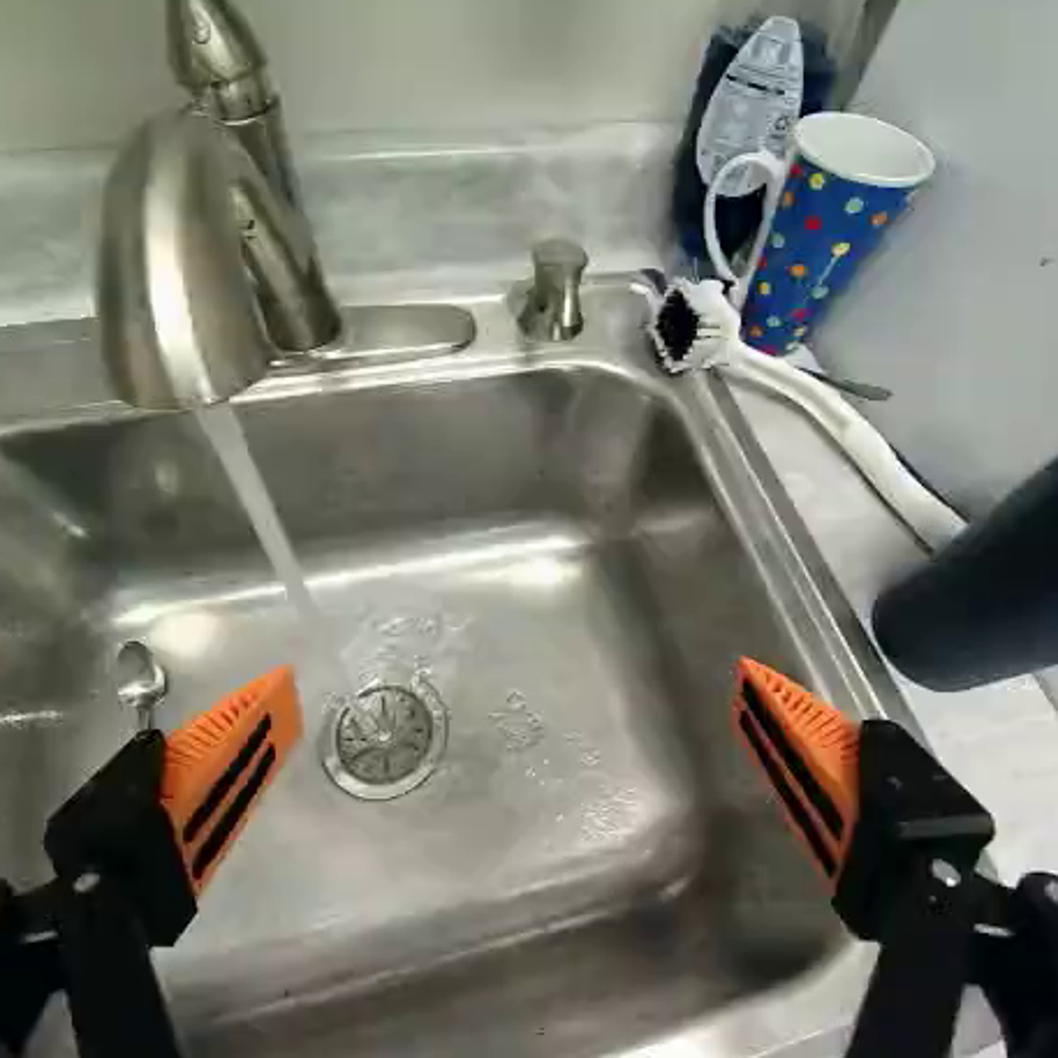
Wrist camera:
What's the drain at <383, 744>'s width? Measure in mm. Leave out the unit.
107

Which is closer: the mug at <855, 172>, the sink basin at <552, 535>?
mug

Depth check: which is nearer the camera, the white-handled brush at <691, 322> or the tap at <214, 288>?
tap

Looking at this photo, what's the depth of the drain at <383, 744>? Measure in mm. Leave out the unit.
497

